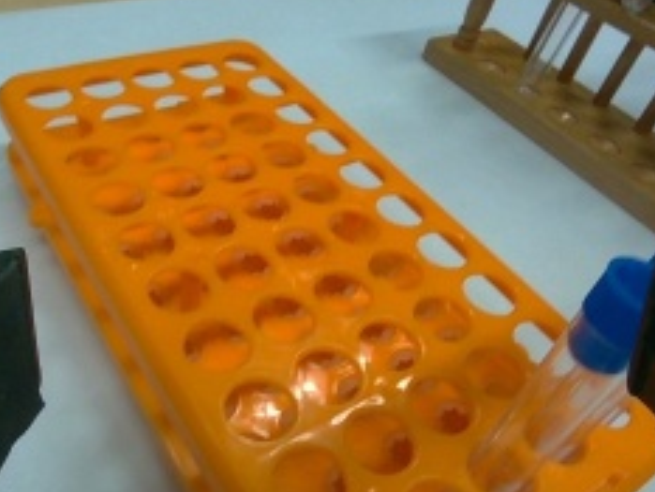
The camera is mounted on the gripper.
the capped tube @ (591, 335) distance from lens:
122 millimeters.
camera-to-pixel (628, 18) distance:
319 millimeters.
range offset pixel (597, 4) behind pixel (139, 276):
152 millimeters.
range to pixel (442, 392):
175 millimeters.
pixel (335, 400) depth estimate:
164 millimeters.
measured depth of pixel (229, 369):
162 millimeters.
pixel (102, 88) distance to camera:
274 millimeters.
